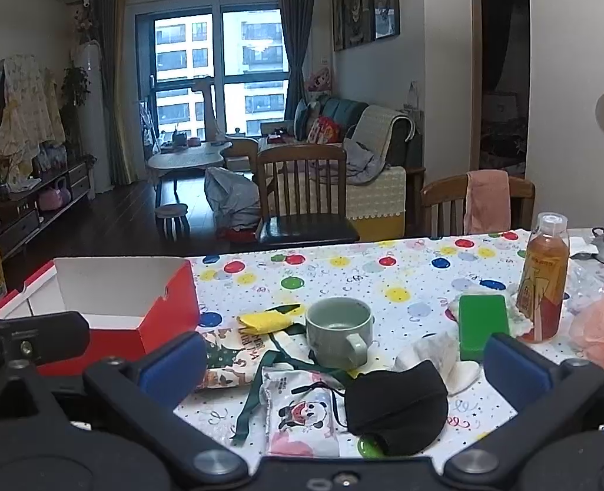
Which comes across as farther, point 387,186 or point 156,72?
point 156,72

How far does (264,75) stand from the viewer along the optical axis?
16.512ft

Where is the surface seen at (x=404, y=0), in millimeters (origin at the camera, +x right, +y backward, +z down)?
(597, -2353, -1504)

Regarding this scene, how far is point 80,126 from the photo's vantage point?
4.351 metres

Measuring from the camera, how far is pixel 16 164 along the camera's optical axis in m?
3.101

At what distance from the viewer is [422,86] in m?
2.296

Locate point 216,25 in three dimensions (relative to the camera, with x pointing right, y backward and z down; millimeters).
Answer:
(-1068, -4737, -2603)

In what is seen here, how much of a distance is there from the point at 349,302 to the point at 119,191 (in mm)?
4743

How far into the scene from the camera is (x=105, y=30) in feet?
14.207

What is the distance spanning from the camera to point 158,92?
4.999m

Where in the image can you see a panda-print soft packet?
[301,415]

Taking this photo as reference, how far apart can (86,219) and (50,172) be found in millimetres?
579

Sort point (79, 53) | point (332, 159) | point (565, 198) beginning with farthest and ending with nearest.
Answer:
point (79, 53) > point (332, 159) > point (565, 198)

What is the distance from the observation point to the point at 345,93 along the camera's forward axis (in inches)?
164.86

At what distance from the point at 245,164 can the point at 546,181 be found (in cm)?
377.6

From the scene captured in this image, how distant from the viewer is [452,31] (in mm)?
2144

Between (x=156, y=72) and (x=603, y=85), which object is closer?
(x=603, y=85)

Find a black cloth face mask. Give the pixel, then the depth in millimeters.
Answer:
(395, 407), 452 millimeters

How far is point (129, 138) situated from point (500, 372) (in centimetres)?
541.4
